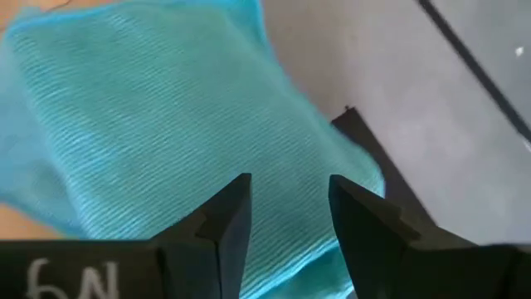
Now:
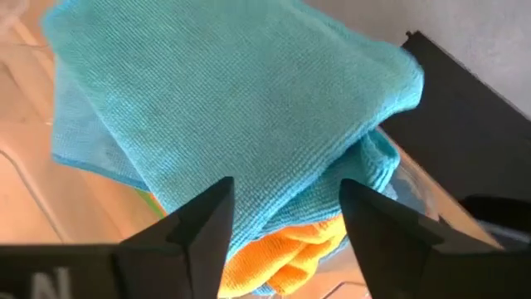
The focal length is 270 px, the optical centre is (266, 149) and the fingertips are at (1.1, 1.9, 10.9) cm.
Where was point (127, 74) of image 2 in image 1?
[105, 118]
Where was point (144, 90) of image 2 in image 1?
[121, 141]
